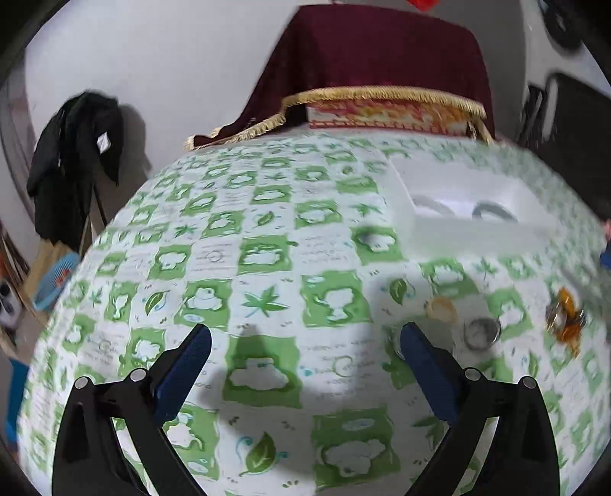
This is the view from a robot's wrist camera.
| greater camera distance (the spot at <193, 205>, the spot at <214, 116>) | the spot at <214, 116> |
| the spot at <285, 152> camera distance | 349 mm |
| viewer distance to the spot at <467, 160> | 315 mm |
